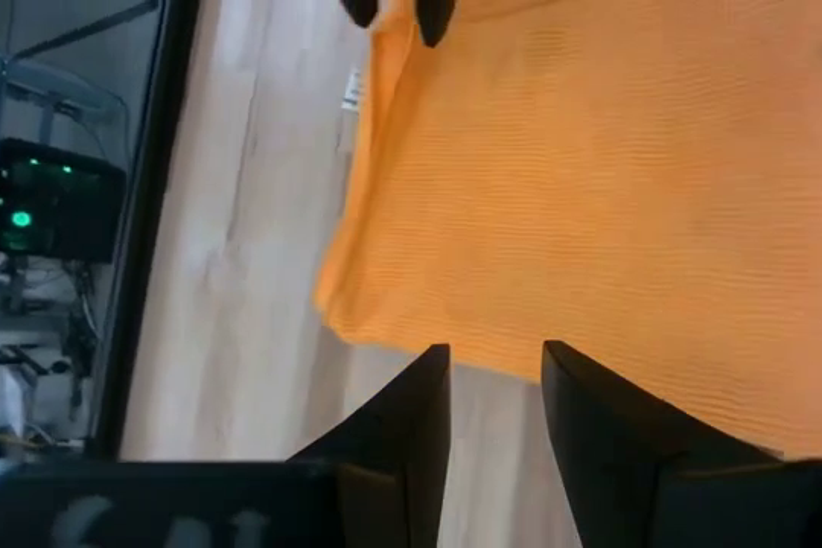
Relative to the camera, the bright orange microfiber towel at (617, 154) sits at a depth of 17.1 cm.
The fingertips will meet the small white tag at (353, 90) after a gripper-frame move of 6.0 cm left, 6.0 cm up and 18.1 cm forward.
In the tool frame, the up-or-down offset from the tool line to the bright orange microfiber towel at (617, 154) is 3.8 cm up.
Aligning the TCP with the bright orange microfiber towel at (617, 154) requires a shift to the right.
